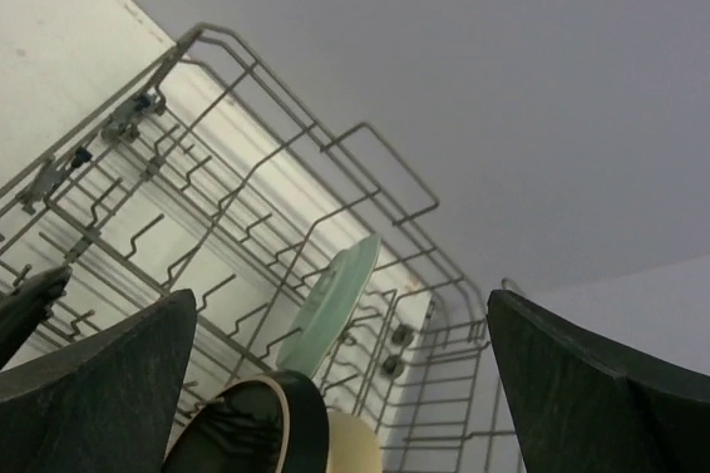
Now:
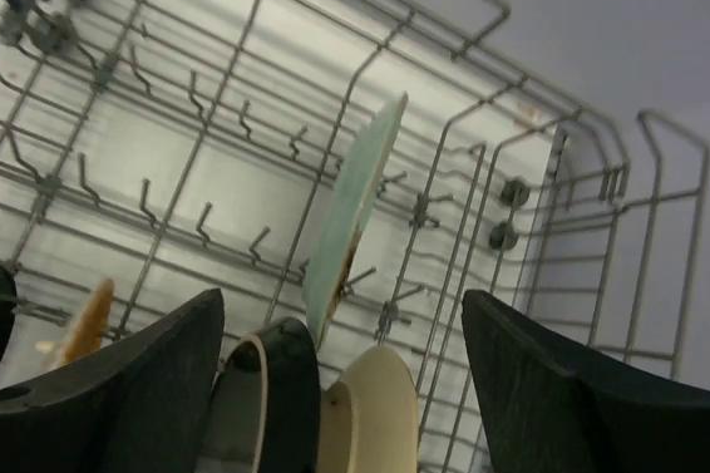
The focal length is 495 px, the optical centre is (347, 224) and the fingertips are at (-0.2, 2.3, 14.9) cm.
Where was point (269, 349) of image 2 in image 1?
[284, 387]
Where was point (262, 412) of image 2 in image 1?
[286, 429]
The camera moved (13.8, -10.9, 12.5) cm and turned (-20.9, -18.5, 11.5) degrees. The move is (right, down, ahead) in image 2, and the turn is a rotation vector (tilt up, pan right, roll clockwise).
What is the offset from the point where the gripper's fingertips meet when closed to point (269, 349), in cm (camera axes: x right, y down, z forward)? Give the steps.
In image 1: (284, 387)
Lens distortion: small
Without the rotation = (284, 387) rotated by (20.9, 18.5, -11.5) degrees = (460, 195)
Shift in x = 460 - 269 = 191 px
Pixels from centre = 460 - 347 = 113 px
Depth = (focal length × move right - pixels from centre × move ahead) / shift = (495 × 13.8 - 113 × 12.5) / 191 = (6831 - 1412.5) / 191 = 5418.5 / 191 = 28.4 cm
Right of the camera = (x - centre x) × depth / focal length = (269 - 347) × 28.4 / 495 = -4.5 cm
Down from the camera = (y - centre y) × depth / focal length = (349 - 224) × 28.4 / 495 = 7.2 cm
Offset = (right, down, depth) - fingertips = (-4.5, 7.2, 28.4) - (-0.2, 2.3, 14.9) = (-4.3, 4.9, 13.5) cm
Between the fingers? no
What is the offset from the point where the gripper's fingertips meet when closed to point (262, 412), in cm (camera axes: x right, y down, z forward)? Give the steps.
In image 1: (286, 429)
Lens distortion: small
Without the rotation = (286, 429) rotated by (20.9, 18.5, -11.5) degrees = (469, 231)
Shift in x = 469 - 262 = 207 px
Pixels from centre = 469 - 347 = 122 px
Depth = (focal length × move right - pixels from centre × move ahead) / shift = (495 × 13.8 - 122 × 12.5) / 207 = (6831 - 1525) / 207 = 5306 / 207 = 25.6 cm
Right of the camera = (x - centre x) × depth / focal length = (262 - 347) × 25.6 / 495 = -4.4 cm
Down from the camera = (y - centre y) × depth / focal length = (412 - 224) × 25.6 / 495 = 9.7 cm
Offset = (right, down, depth) - fingertips = (-4.4, 9.7, 25.6) - (-0.2, 2.3, 14.9) = (-4.2, 7.4, 10.7) cm
Between the fingers? no
